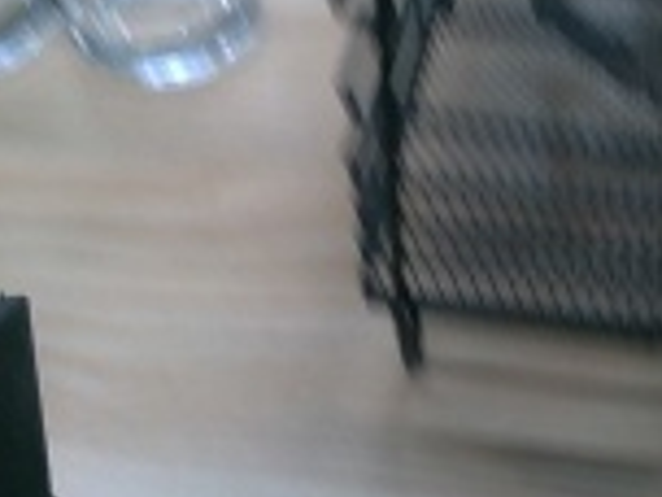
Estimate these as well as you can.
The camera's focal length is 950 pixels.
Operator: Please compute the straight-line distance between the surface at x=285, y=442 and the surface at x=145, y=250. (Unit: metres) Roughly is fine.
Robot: 0.07
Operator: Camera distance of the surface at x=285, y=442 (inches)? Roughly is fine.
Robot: 8
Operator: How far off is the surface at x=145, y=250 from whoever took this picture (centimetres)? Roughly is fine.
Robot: 23
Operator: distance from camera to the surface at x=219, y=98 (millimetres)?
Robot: 267
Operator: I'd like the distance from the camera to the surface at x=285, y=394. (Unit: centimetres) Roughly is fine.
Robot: 20
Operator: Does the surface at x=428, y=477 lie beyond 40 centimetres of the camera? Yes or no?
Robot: No
